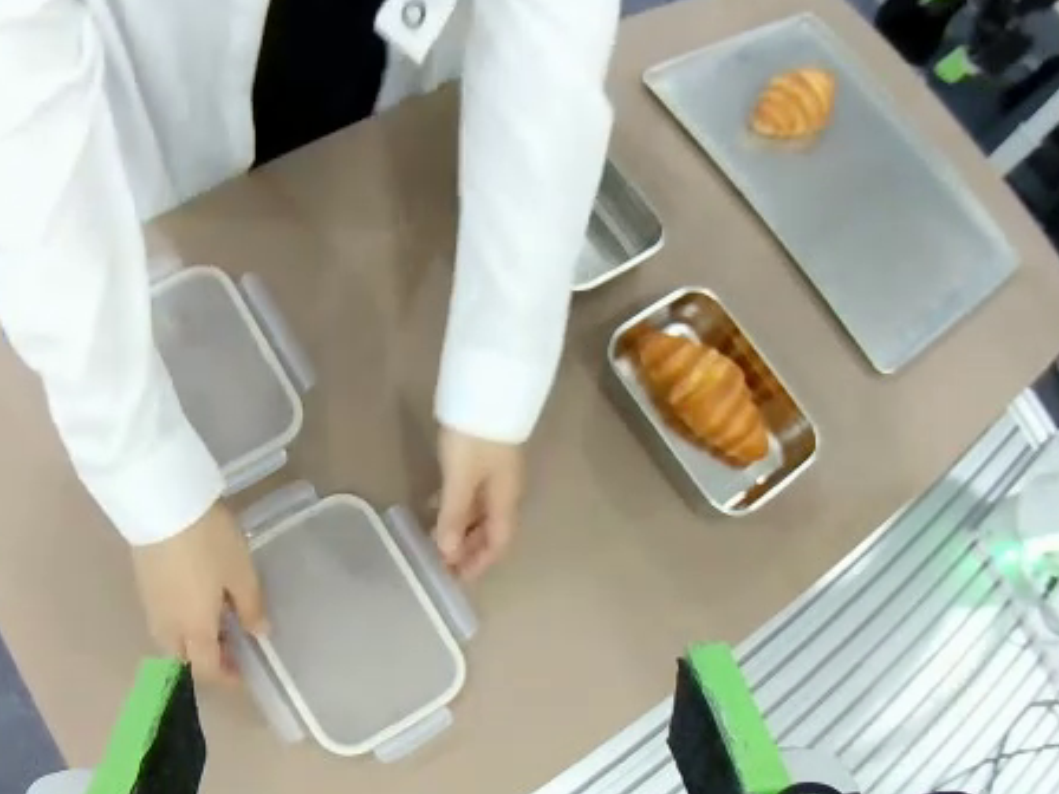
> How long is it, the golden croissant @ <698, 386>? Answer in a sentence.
It's 14.8 centimeters long.
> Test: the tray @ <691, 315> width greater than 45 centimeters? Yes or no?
No.
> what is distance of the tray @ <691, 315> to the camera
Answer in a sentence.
I'd estimate 73.1 centimeters.
